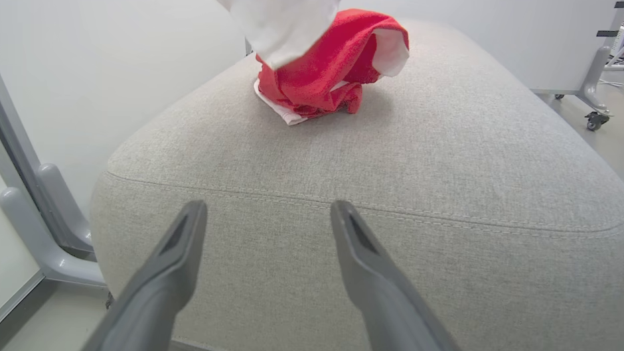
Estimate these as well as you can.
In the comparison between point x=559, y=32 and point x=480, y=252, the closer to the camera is point x=480, y=252.
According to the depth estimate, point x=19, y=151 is forty-nine centimetres from the camera.
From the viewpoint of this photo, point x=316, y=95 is thirty-two centimetres away.
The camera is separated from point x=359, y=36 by thirty-one centimetres.
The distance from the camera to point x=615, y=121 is one hundred thirty centimetres.
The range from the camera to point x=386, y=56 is thirty-three centimetres.
